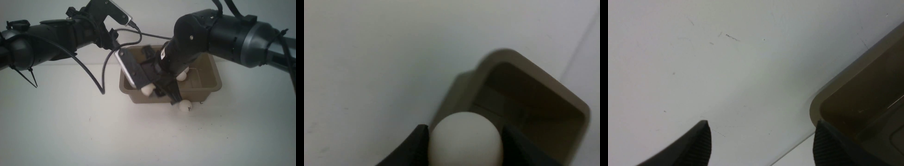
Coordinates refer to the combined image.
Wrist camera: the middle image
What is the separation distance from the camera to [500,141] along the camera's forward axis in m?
0.105

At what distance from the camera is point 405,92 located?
26.6cm

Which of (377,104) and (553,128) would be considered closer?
(377,104)

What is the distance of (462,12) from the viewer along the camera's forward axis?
0.931 ft

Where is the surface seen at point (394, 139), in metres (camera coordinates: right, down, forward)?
(-0.082, 0.069, 0.275)

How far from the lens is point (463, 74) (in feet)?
0.996

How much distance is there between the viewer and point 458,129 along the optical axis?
0.102 metres

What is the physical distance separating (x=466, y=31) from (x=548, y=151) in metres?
0.234

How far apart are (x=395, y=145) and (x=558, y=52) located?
33.5 centimetres

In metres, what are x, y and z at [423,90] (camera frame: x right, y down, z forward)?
(-0.044, 0.005, 0.279)

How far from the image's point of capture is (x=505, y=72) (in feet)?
0.813

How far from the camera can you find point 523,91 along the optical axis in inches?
11.87

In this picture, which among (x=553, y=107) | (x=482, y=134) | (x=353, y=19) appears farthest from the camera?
(x=553, y=107)

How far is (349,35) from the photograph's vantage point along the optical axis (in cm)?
22.4

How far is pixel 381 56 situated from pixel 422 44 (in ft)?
0.173

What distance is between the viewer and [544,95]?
0.948 ft

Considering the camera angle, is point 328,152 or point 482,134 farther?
point 328,152

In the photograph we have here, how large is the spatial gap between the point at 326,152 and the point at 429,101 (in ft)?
0.431

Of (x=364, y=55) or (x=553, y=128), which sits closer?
(x=364, y=55)

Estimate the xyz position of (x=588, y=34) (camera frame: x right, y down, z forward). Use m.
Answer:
(0.269, -0.107, 0.429)

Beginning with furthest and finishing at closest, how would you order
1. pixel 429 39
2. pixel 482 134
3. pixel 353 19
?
pixel 429 39 → pixel 353 19 → pixel 482 134

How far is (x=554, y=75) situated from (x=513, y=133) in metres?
0.350
